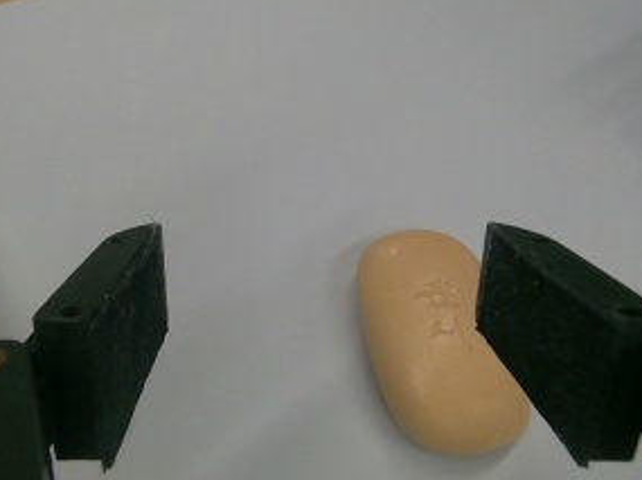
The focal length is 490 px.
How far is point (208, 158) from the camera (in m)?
0.264
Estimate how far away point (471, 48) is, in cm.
32.2
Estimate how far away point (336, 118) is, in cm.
28.3
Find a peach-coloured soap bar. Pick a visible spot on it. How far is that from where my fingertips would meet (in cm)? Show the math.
Where the fingertips would meet: pixel (312, 260), depth ≈ 11.4 cm
Peach-coloured soap bar: pixel (458, 402), depth ≈ 17.0 cm
Forward = object depth - fingertip depth = 17.0 - 11.4 = 5.6 cm
Right of the fingertips ≈ 5.6 cm
Down from the fingertips ≈ 5.3 cm
Distance = √(forward² + right² + down²) = √(5.6² + 5.6² + 5.3²) = 9.5 cm
